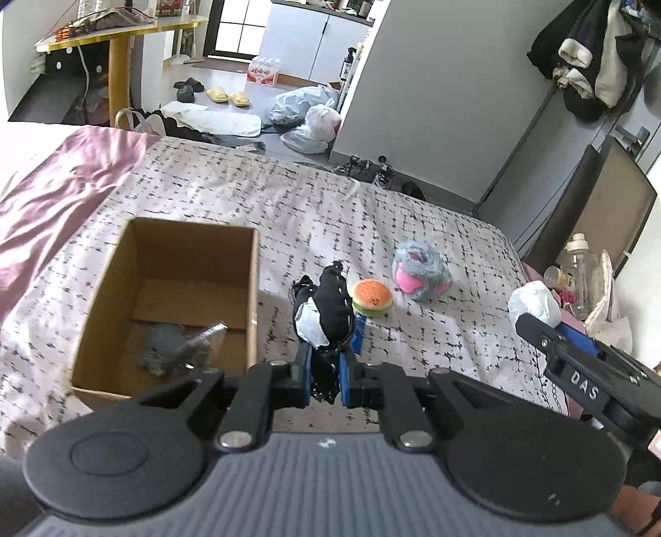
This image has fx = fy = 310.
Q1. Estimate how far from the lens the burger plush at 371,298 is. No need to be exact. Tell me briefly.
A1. 401 mm.

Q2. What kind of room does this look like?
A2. A lived-in bedroom or studio

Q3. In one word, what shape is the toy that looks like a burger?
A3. Round

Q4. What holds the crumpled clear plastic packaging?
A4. The open cardboard box

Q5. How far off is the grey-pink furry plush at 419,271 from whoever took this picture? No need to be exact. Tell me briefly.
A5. 430 mm or so.

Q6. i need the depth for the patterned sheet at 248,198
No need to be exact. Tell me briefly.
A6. Close to 506 mm.

